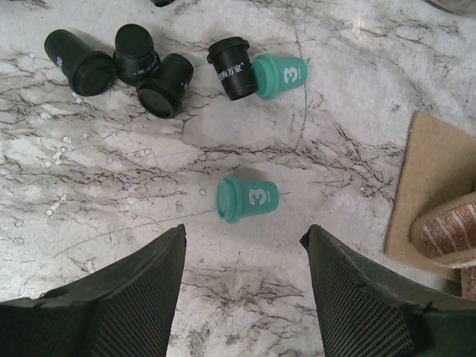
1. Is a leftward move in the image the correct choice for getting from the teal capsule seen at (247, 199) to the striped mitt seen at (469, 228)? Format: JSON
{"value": "no"}
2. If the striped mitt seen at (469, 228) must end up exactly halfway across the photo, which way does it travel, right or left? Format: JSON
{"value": "left"}
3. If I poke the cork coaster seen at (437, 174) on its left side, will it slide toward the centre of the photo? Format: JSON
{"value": "no"}
